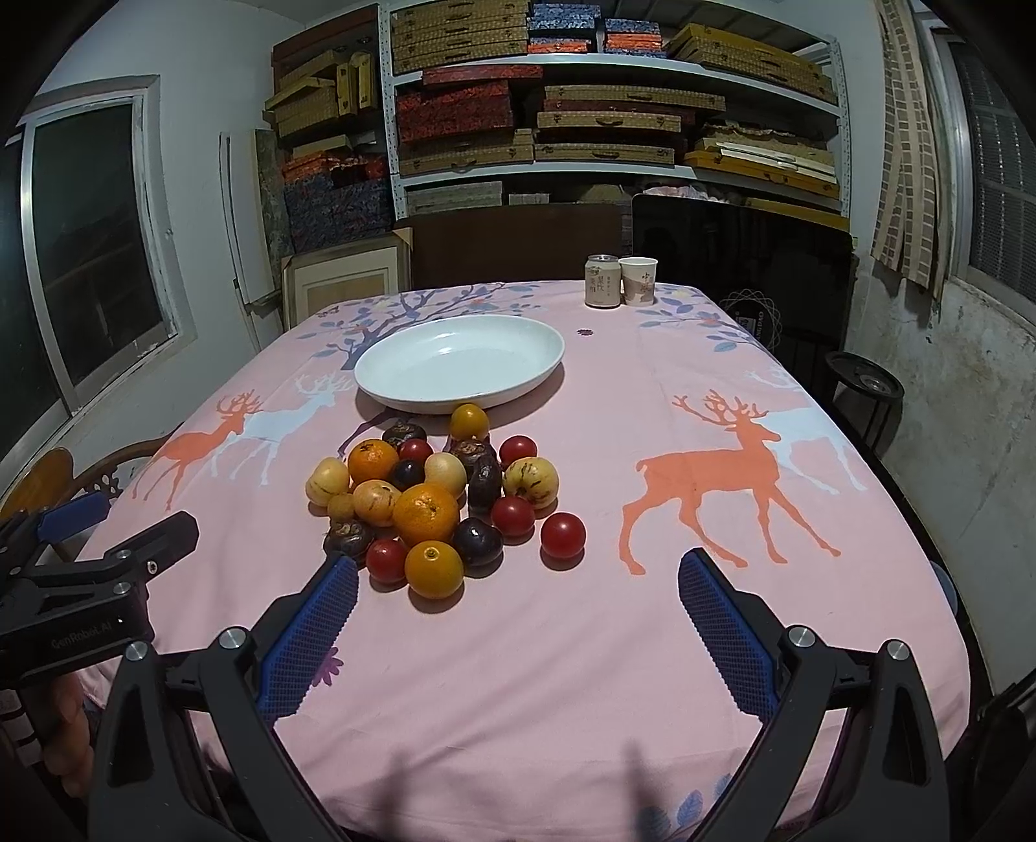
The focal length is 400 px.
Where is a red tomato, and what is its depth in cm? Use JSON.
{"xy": [563, 533], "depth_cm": 25.4}
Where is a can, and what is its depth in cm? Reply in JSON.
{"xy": [602, 267], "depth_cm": 63.7}
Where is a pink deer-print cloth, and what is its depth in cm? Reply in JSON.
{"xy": [566, 703], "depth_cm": 17.9}
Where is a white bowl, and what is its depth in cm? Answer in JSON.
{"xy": [487, 361], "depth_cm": 50.9}
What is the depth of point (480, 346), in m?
0.547
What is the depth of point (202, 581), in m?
0.236
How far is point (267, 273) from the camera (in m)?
1.441
